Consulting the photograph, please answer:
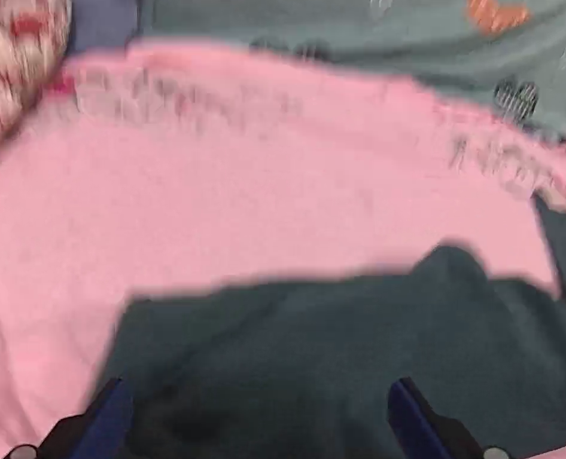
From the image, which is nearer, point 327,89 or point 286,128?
point 286,128

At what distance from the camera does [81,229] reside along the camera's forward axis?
25.0 centimetres

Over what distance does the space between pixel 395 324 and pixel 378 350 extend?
0.026m

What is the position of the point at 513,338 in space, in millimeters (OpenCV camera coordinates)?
(176, 75, 230)

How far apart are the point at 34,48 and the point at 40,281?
0.359m

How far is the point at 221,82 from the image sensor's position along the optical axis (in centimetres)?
50.7

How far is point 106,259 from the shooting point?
0.233 meters

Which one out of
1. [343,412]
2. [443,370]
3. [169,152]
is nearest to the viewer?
[343,412]

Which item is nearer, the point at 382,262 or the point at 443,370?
the point at 443,370

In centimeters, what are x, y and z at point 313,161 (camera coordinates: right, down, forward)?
(3.3, -7.3, 38.4)

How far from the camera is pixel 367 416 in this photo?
16.5cm

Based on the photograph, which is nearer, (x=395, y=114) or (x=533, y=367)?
(x=533, y=367)

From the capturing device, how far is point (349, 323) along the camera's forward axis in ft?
0.705

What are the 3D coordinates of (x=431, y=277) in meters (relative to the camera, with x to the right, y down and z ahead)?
(0.107, 0.032, 0.248)

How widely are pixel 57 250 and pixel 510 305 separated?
35.3cm

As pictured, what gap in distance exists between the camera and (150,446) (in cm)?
13.5

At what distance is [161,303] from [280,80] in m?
0.465

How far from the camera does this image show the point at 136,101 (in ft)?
1.419

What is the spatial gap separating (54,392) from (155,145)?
269 millimetres

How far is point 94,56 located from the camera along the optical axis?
1.632 ft

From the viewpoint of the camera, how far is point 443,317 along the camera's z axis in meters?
0.236

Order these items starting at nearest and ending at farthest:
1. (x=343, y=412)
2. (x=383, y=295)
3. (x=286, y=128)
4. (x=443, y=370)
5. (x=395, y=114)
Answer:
(x=343, y=412), (x=443, y=370), (x=383, y=295), (x=286, y=128), (x=395, y=114)

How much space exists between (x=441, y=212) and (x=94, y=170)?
0.345 meters
